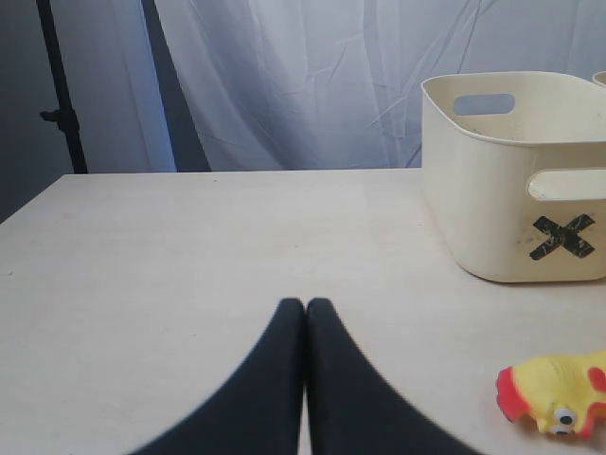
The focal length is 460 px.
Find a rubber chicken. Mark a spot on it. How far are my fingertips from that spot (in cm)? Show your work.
Where the fingertips would meet: pixel (308, 330), depth ≈ 12.0 cm
Rubber chicken: pixel (559, 391), depth ≈ 29.0 cm
Ahead = object depth - fingertip depth = 29.0 - 12.0 = 17.0 cm
Right of the fingertips ≈ 15.7 cm
Down from the fingertips ≈ 8.2 cm
Total distance = sqrt(ahead^2 + right^2 + down^2) = sqrt(17.0^2 + 15.7^2 + 8.2^2) = 24.6 cm
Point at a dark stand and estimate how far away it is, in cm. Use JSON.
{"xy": [66, 118], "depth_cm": 78.4}
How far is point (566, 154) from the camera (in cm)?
35.6
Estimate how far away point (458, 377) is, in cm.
34.3
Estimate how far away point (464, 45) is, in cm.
72.2
